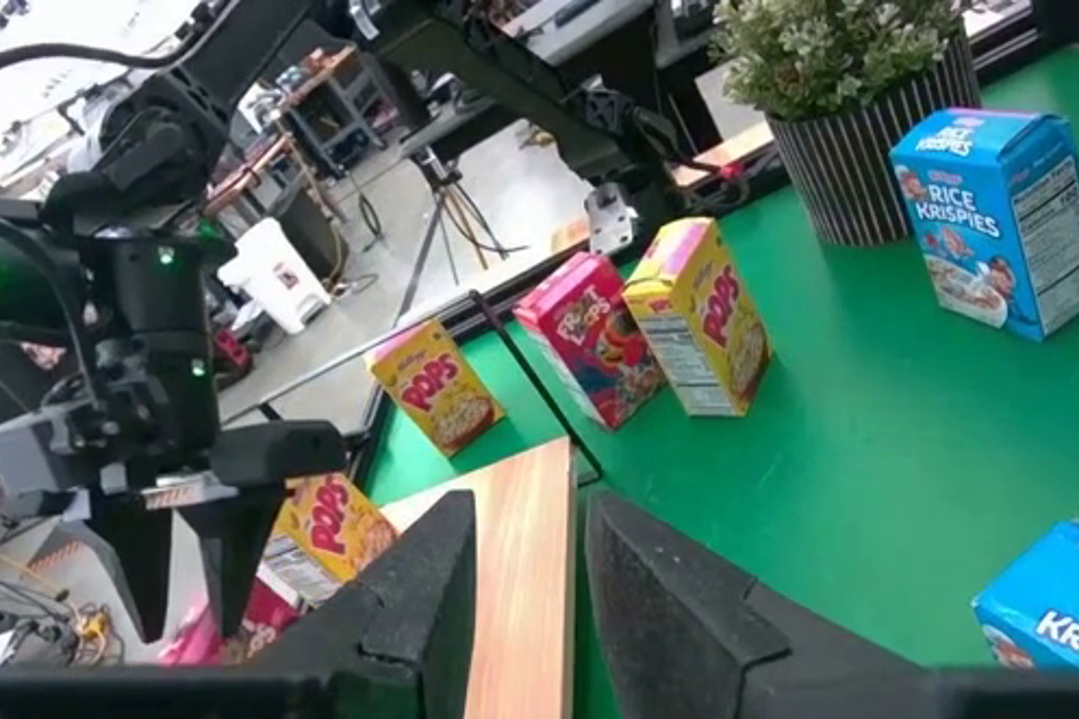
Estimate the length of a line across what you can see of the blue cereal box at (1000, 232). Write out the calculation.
Physical span ≈ 13.2 cm
Edges: (973, 110), (1023, 334)
Span in the image = √((1023 − 973)² + (334 − 110)²) = 230 px
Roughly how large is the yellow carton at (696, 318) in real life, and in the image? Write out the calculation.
Physical span ≈ 13.7 cm
Edges: (657, 234), (741, 412)
Span in the image = √((741 − 657)² + (412 − 234)²) = 197 px
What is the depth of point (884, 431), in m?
0.416
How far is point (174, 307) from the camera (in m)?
0.356
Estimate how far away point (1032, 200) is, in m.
0.351
